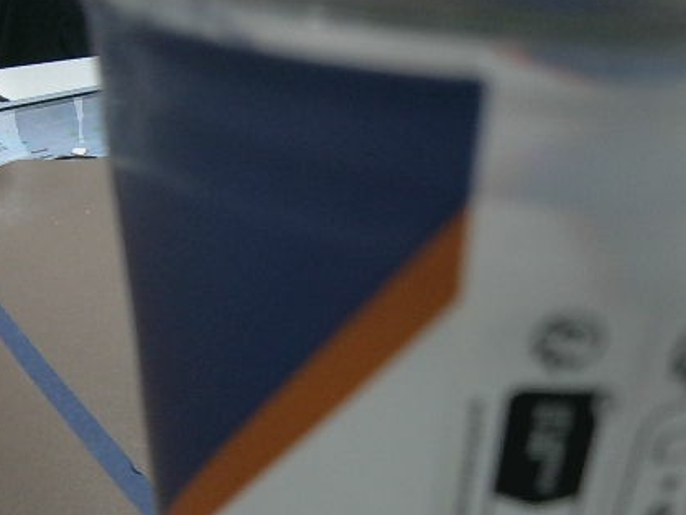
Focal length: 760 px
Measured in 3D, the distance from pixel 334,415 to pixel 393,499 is 1.8 cm.
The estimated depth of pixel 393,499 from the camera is 13.1 cm.
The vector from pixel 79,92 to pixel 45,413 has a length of 72.5 cm.
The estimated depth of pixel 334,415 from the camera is 13.2 cm.
